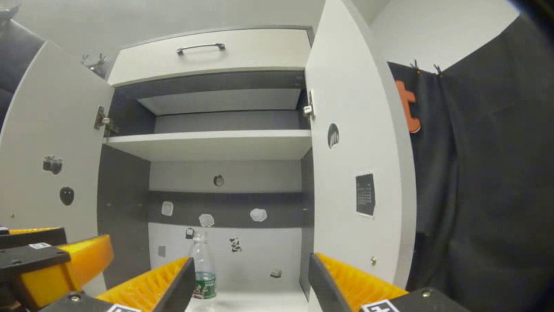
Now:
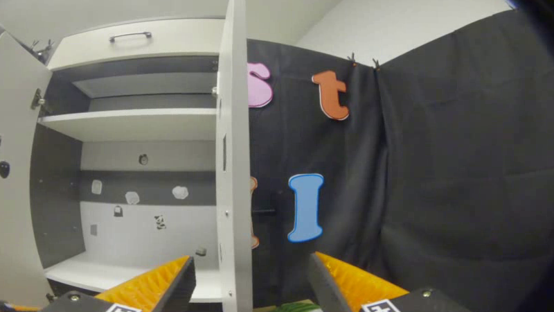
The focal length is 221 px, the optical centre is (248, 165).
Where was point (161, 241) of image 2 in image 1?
[236, 264]
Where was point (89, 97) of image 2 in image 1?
[155, 114]
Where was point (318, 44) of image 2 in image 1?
[377, 52]
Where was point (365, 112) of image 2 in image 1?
[435, 123]
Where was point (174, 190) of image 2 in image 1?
[252, 212]
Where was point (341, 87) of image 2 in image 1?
[410, 98]
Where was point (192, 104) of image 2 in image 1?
[271, 122]
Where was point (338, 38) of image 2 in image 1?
[392, 46]
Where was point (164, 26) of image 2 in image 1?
[237, 37]
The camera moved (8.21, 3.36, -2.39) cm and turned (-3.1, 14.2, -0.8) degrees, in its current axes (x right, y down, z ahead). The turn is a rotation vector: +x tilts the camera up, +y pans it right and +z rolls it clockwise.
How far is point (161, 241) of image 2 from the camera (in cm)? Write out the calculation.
In image 1: (236, 264)
Lens distortion: too large to triangulate
Estimated depth: about 62.8 cm
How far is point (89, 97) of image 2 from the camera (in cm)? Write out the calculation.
In image 1: (155, 114)
Lens distortion: too large to triangulate
Estimated depth: about 58.5 cm
